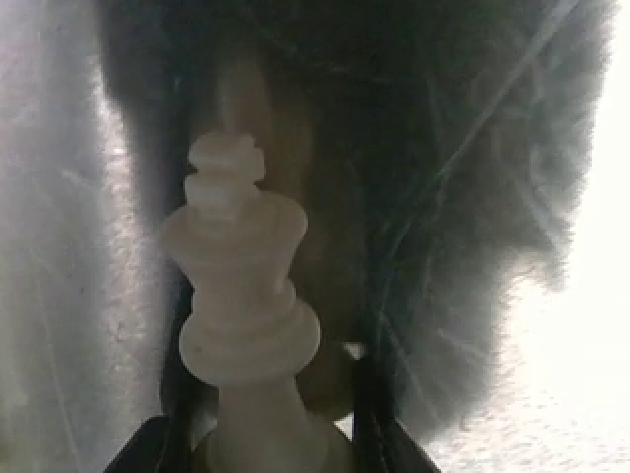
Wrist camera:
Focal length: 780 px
Q: How far from the spot at (0,108) is the spot at (16,392)? I need it in cm.
A: 4.1cm
Q: How far back from the lens is the spot at (38,98)? I need it in cm.
A: 7.3cm
Q: For this image, determine the depth of the spot at (629,52). I need it in cm.
A: 6.8cm
